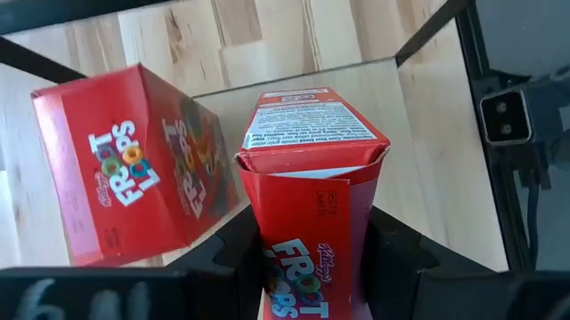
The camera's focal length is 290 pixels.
How much farther from the viewer is the spot at [234, 135] than the spot at [329, 220], in cm? Round it.
Answer: 15 cm
is the camera less than 20 cm away from the spot at [383, 56]
Yes or no?
Answer: no
Can you see whether the spot at [346, 176] or the spot at [191, 84] is farther from the camera?
Answer: the spot at [191, 84]
